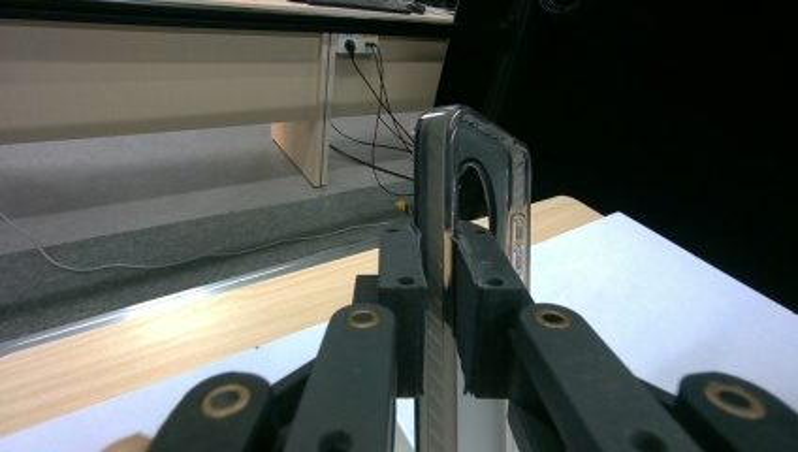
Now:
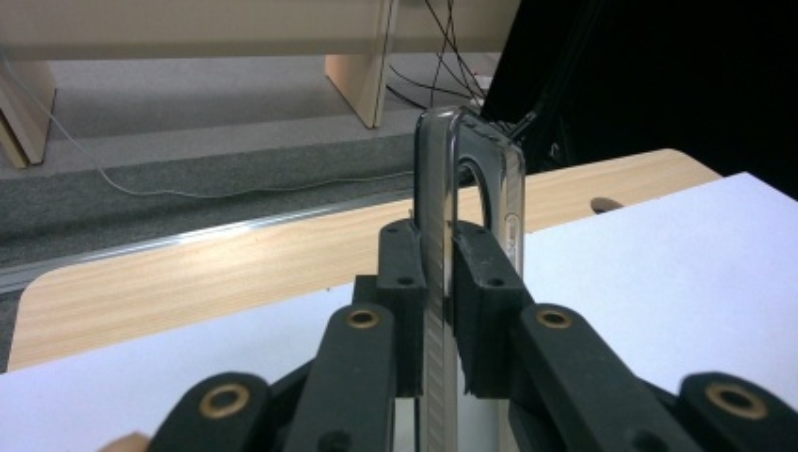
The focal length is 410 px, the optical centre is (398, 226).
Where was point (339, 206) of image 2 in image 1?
[290, 264]
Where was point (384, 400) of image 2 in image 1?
on the gripper
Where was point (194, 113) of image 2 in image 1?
[141, 185]
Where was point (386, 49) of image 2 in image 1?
[326, 115]
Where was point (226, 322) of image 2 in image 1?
[167, 385]
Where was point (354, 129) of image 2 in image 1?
[301, 188]
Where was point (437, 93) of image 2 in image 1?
[378, 149]
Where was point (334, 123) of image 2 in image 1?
[282, 184]
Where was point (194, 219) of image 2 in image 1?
[142, 290]
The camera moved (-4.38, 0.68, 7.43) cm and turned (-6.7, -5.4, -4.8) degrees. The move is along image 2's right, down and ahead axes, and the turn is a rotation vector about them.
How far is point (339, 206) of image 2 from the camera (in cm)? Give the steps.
Match in image 1: (290, 264)
Lens distortion: small
With the camera's turn undone = (290, 264) rotated by (6.7, 5.4, 4.8) degrees = (330, 208)
Shift in x = 330 − 339 = -9 px, too small to triangulate
Depth by eye ≈ 141.5 cm
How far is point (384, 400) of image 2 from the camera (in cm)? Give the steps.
Match in image 1: it moves with the camera, so can't triangulate
Depth by eye ≈ 5.3 cm
